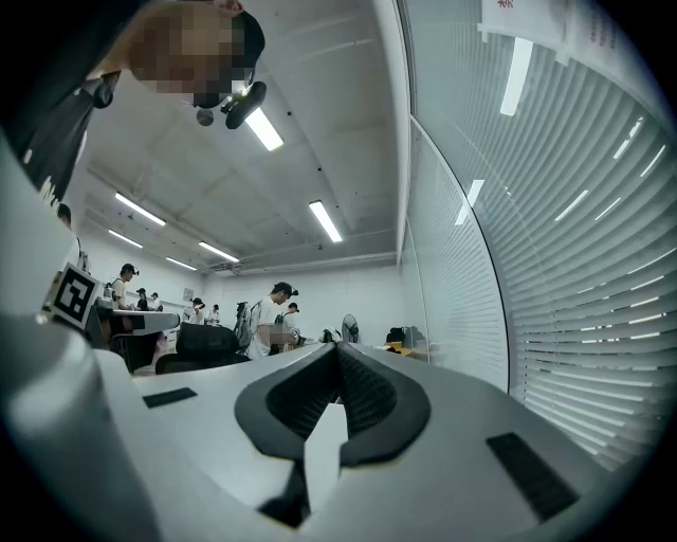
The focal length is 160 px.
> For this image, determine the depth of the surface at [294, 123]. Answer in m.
1.69
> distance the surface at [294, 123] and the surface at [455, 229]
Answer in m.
2.37
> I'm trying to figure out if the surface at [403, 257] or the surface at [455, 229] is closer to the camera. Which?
surface at [455, 229]
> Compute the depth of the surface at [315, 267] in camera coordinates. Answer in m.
4.45
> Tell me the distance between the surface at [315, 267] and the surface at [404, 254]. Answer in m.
2.65
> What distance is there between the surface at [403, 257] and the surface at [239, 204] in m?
3.58
